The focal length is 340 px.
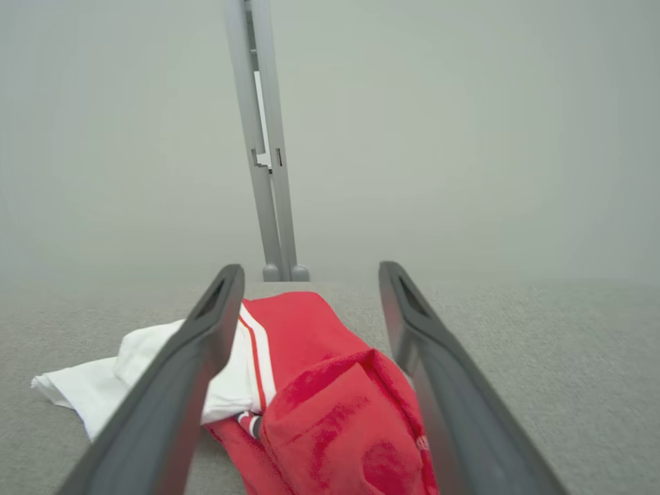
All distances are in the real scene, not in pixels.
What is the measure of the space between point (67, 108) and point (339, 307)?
0.718 m

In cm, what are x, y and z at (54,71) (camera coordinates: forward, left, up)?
(62.3, 55.6, 35.7)

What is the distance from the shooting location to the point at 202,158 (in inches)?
26.97

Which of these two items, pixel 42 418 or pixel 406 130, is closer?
pixel 42 418

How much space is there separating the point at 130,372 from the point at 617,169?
32.24 inches

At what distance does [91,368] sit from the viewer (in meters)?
0.264

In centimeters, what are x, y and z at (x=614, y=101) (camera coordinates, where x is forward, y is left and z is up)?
(60.3, -48.4, 24.9)

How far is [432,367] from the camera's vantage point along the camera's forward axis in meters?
0.075

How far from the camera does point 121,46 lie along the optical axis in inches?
23.75

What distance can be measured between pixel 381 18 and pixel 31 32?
67.1 cm

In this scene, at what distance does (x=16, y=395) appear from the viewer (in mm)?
269

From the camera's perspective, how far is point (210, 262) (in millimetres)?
783

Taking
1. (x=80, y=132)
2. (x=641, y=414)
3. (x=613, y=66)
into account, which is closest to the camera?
(x=641, y=414)

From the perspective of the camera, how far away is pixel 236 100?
63.6 cm

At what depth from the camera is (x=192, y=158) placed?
68.6 centimetres

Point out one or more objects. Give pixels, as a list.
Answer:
- garment [333, 399]

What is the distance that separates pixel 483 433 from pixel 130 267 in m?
0.906

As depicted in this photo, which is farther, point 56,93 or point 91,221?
point 91,221
